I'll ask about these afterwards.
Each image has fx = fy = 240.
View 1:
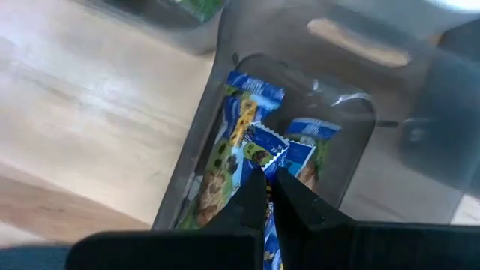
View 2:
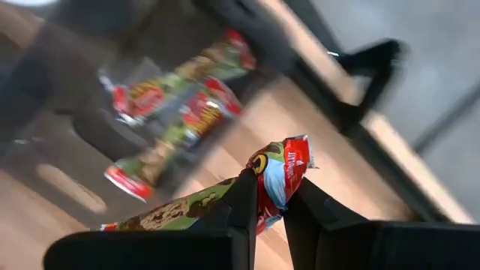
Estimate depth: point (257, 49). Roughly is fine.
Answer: It's about 22 cm away.
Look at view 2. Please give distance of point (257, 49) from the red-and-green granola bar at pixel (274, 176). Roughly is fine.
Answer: Approximately 16 cm.
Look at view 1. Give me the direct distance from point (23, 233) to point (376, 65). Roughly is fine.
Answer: Close to 31 cm.
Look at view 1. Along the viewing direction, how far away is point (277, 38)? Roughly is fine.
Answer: Maybe 19 cm.
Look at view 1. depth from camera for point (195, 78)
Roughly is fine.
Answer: Its depth is about 19 cm.
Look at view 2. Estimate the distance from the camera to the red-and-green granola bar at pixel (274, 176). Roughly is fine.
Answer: Approximately 9 cm.
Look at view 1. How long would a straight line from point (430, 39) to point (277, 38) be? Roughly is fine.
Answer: It comes to 12 cm.
